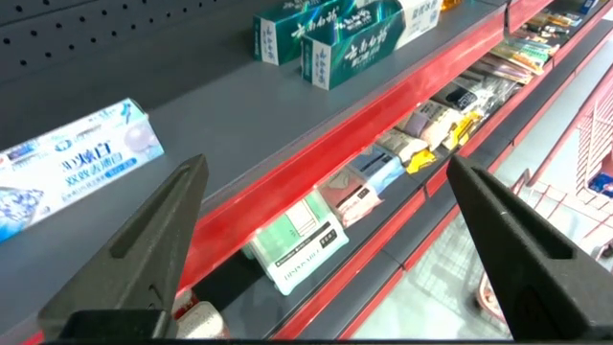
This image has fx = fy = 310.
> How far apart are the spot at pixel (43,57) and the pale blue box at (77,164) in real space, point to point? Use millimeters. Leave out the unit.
245
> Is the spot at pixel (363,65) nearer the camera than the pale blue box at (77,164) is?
no
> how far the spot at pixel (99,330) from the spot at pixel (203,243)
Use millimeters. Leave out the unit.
177
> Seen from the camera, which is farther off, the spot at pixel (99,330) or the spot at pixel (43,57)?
spot at pixel (43,57)
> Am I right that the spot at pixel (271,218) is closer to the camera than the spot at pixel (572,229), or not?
yes
